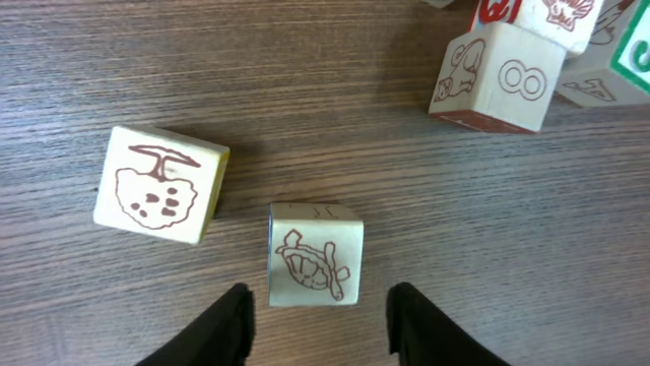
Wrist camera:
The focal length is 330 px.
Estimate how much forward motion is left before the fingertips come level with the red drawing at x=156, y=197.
0.015 metres.
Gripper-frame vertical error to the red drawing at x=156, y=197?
It's 0.026 metres up.
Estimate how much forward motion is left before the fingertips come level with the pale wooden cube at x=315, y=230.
0.021 metres.
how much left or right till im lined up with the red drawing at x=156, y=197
Around 0.049 metres to the left.
